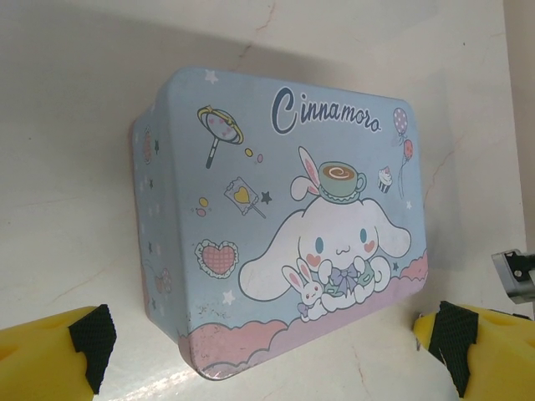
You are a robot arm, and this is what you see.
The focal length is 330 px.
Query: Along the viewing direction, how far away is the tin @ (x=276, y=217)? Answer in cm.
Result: 14.8 centimetres
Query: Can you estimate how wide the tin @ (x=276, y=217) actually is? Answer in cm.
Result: 12.3 centimetres
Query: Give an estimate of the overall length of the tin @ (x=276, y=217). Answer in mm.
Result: 175 millimetres
